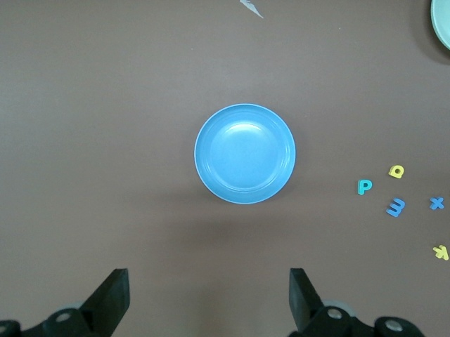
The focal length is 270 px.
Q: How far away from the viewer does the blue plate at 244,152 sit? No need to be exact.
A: Roughly 22 in.
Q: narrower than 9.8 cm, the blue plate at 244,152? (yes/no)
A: No.
